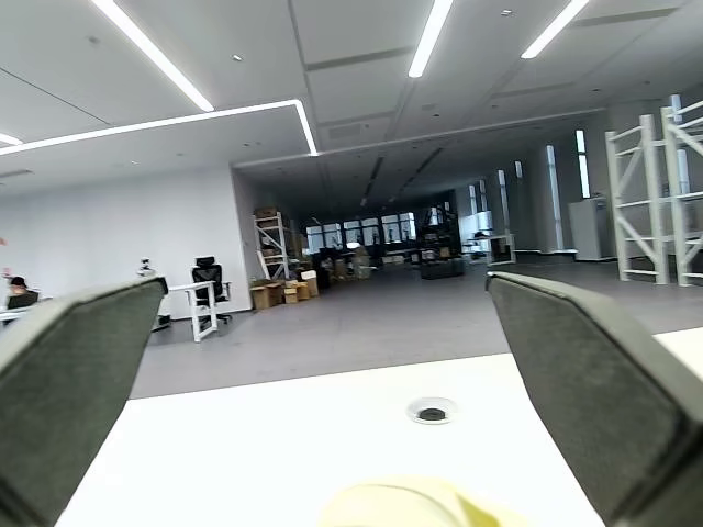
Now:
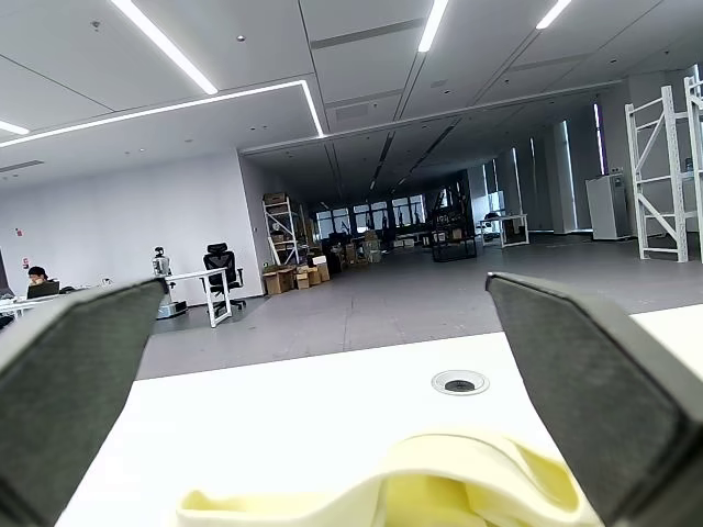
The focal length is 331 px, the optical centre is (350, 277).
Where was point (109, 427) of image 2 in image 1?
on the gripper
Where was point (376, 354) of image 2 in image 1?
[355, 378]
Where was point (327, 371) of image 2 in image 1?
[306, 396]
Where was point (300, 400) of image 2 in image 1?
[275, 427]
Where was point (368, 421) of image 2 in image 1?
[340, 450]
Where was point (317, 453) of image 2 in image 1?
[287, 485]
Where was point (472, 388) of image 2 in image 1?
[444, 416]
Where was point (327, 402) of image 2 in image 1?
[302, 429]
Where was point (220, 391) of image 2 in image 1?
[196, 416]
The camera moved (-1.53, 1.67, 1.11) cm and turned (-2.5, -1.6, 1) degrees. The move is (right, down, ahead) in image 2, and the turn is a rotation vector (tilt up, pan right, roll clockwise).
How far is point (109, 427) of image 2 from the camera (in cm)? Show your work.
In image 1: it moves with the camera, so can't triangulate
Depth: about 7.3 cm
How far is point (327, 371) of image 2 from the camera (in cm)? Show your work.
In image 1: (306, 396)
Lens distortion: small
Without the rotation = (306, 396) rotated by (2.5, 1.6, -1) degrees = (318, 380)
Disparity in x = 318 - 327 = -9 px, too small to triangulate
Depth: about 49.9 cm
